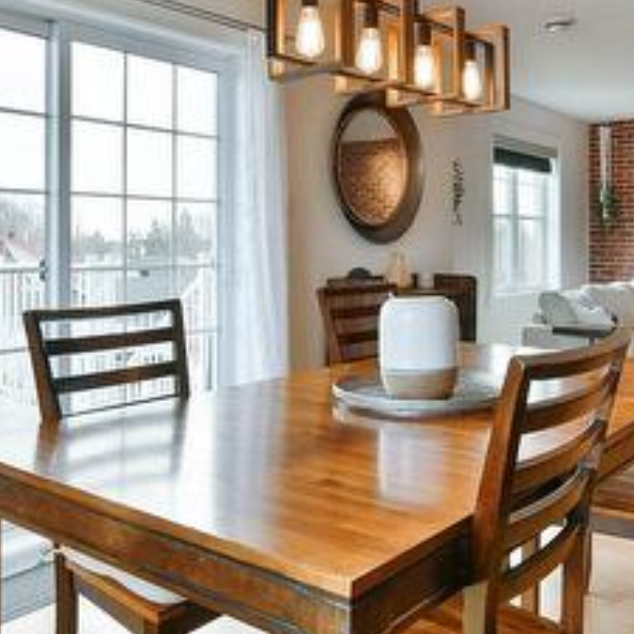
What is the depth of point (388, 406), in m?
1.80
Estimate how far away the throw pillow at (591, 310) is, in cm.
530.1
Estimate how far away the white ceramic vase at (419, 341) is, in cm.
182.3
